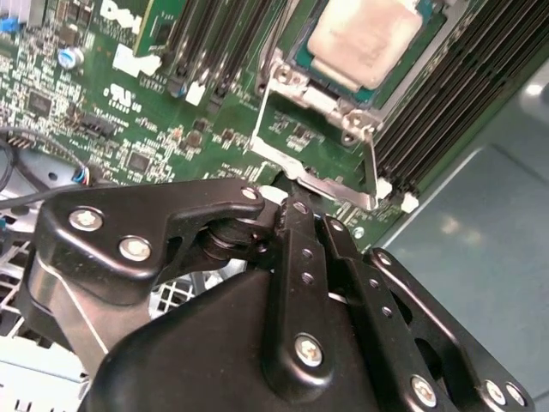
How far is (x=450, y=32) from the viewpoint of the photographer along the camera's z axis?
16.4 cm

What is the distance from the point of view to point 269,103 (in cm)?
18.3

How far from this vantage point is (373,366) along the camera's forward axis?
7.2cm

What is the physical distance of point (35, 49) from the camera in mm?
168

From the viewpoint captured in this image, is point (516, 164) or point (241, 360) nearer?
point (241, 360)

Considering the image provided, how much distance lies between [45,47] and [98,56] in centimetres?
2.5

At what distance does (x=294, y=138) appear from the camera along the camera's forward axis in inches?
7.67

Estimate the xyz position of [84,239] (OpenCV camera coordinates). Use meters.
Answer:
(-0.036, 0.007, 0.064)

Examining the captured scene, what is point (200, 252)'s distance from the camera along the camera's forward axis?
0.110 m

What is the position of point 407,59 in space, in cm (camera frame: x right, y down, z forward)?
(6.8, -7.3, 17.0)

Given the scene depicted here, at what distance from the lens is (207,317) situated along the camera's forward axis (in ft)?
0.215

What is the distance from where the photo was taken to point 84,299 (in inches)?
2.53

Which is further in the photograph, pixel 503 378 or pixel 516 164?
pixel 516 164

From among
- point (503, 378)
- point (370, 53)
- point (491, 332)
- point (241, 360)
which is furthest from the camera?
point (491, 332)

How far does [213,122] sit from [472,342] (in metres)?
0.155

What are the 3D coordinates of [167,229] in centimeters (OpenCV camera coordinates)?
(-2.5, 0.6, 8.1)

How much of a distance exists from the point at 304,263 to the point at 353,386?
30mm

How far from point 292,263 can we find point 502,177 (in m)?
0.142

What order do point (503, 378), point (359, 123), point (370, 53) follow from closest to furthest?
point (503, 378), point (370, 53), point (359, 123)

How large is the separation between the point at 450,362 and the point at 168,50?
168mm

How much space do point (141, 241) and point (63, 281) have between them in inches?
0.62

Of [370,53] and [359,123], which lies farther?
[359,123]

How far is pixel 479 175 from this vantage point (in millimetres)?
182
